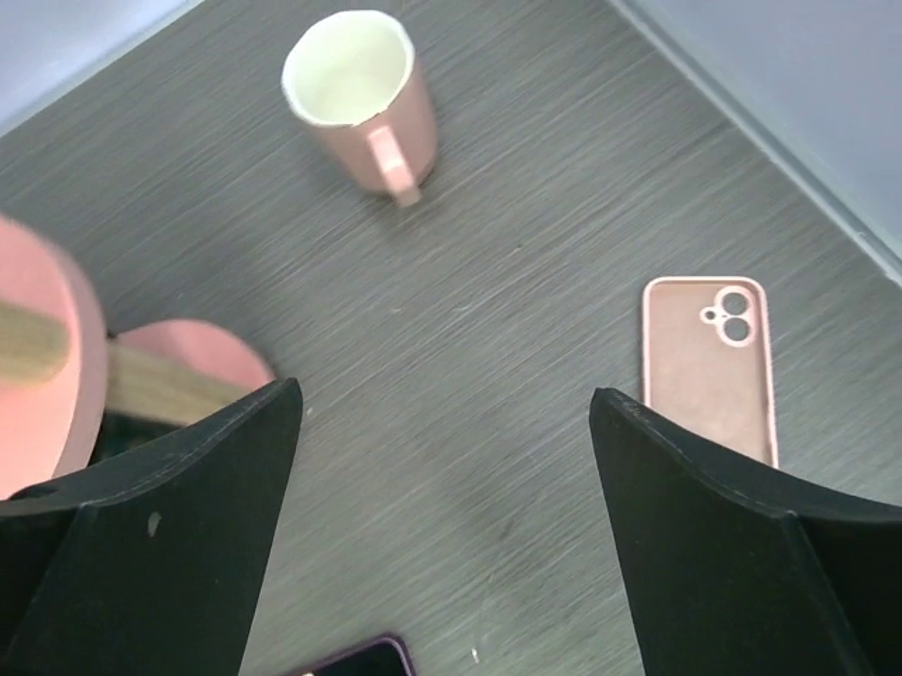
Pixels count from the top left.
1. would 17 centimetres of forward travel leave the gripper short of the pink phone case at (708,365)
no
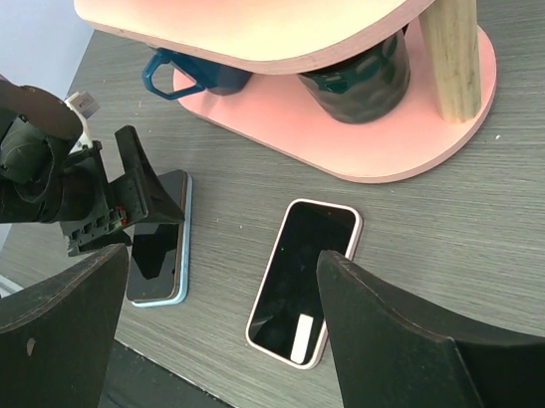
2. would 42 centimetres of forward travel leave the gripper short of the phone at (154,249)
no
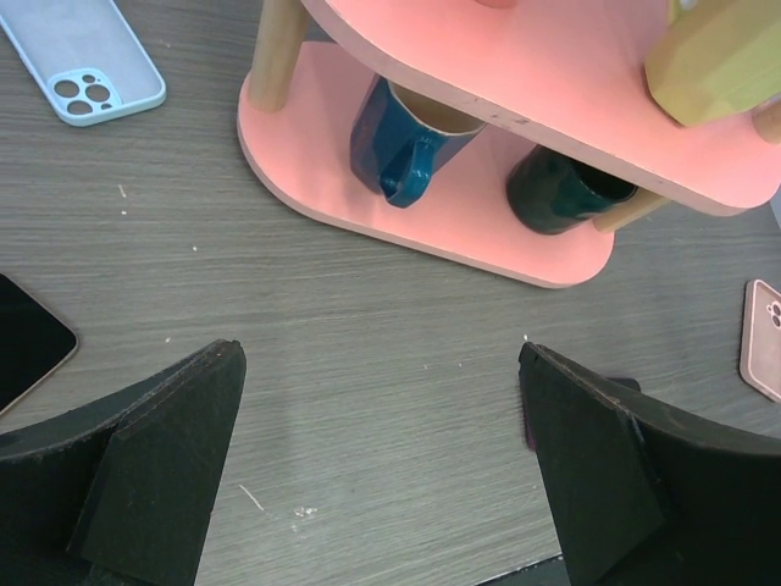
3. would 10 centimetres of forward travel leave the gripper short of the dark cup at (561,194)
yes
